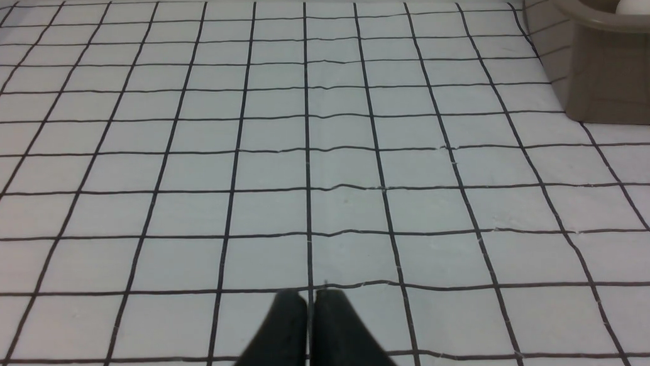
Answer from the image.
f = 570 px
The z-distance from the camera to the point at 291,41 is 46.6 cm.
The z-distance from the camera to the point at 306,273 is 28.6 cm.
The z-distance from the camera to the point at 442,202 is 32.8 cm.
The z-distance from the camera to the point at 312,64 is 44.1 cm.
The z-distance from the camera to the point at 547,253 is 30.1 cm.
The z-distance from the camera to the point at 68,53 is 44.6 cm.
